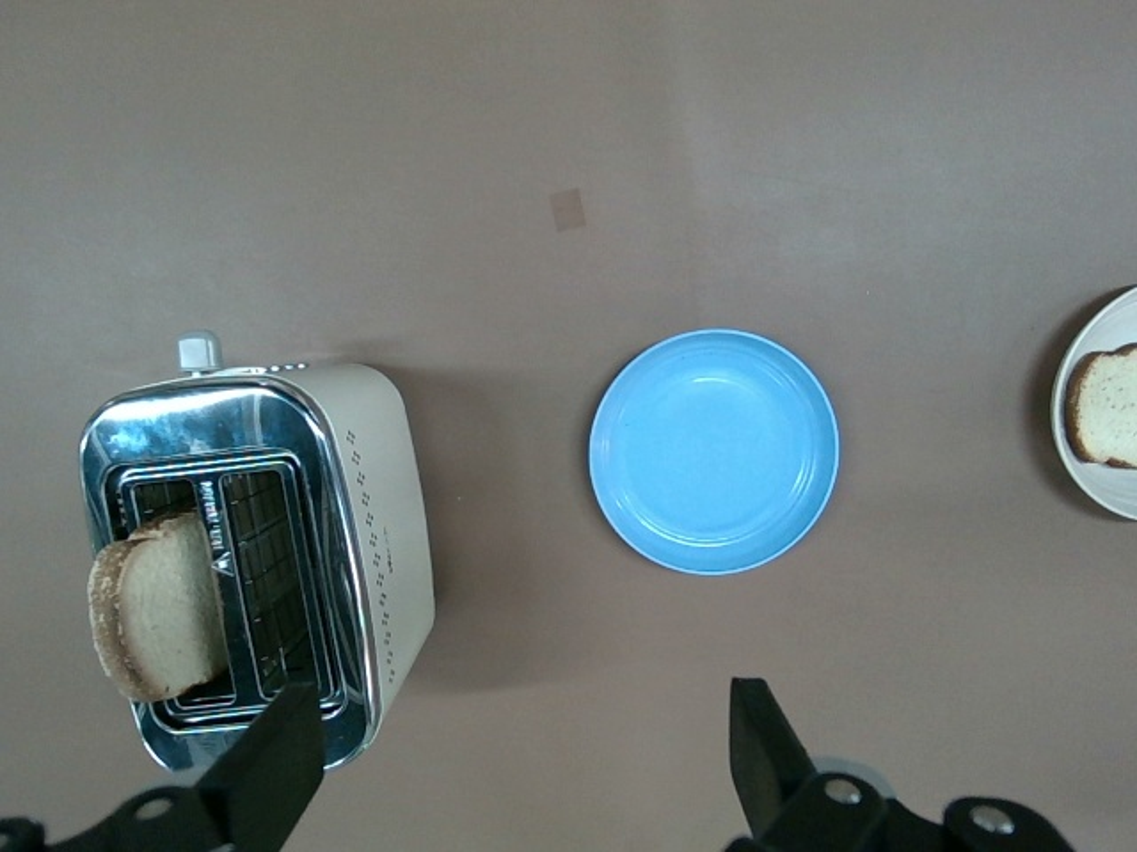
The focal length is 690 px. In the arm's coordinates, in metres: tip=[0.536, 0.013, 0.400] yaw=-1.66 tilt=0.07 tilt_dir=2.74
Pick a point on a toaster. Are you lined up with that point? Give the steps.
Toaster: at (290, 457)
Going straight down, the gripper lands at: (573, 430)
Gap right in the image ≈ -0.155 m
Gap up in the image ≈ 0.016 m, ignoring height (the point only appears below the landing spot because of the viewpoint)
Image right, in the arm's axes = (cos(yaw), sin(yaw)) = (cos(-1.66), sin(-1.66)) = (-0.089, -0.996)
Image up, in the arm's axes = (-sin(yaw), cos(yaw)) = (0.996, -0.089)
Move = gap right * image right + gap up * image up = -0.155 * (-0.089, -0.996) + 0.016 * (0.996, -0.089) = (0.030, 0.153) m
Target = tip + move = (0.536, 0.013) + (0.030, 0.153) = (0.566, 0.166) m
Distance to move = sqrt(0.030^2 + 0.153^2) = 0.156 m
Lined up (within 0.02 m)? 0.156 >= 0.02, so no
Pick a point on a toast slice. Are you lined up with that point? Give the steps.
Toast slice: at (151, 590)
Going straight down, the gripper lands at: (573, 430)
Gap right in the image ≈ -0.228 m
Gap up in the image ≈ -0.054 m
Image right, in the arm's axes = (cos(yaw), sin(yaw)) = (cos(-1.66), sin(-1.66)) = (-0.089, -0.996)
Image up, in the arm's axes = (-sin(yaw), cos(yaw)) = (0.996, -0.089)
Move = gap right * image right + gap up * image up = -0.228 * (-0.089, -0.996) + (-0.054) * (0.996, -0.089) = (-0.033, 0.232) m
Target = tip + move = (0.536, 0.013) + (-0.033, 0.232) = (0.503, 0.245) m
Distance to move = sqrt((-0.033)^2 + 0.232^2) = 0.234 m
Lined up (within 0.02 m)? 0.234 >= 0.02, so no
